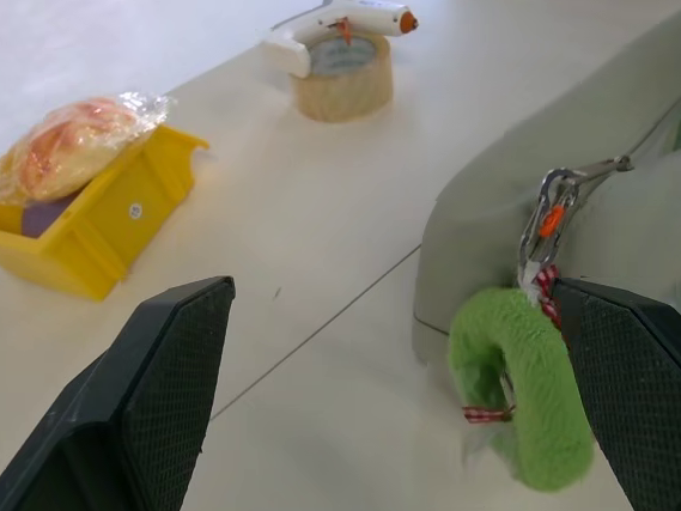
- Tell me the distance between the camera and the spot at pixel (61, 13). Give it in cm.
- 65.5 cm.
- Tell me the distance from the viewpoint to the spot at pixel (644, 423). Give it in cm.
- 7.0 cm.
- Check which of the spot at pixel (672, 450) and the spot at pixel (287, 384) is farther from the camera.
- The spot at pixel (287, 384).
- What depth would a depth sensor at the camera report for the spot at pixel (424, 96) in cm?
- 47.9 cm.
